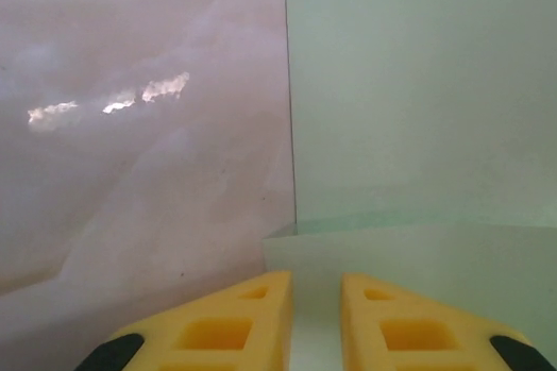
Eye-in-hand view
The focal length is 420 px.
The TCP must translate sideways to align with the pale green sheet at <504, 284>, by 2 inches right.
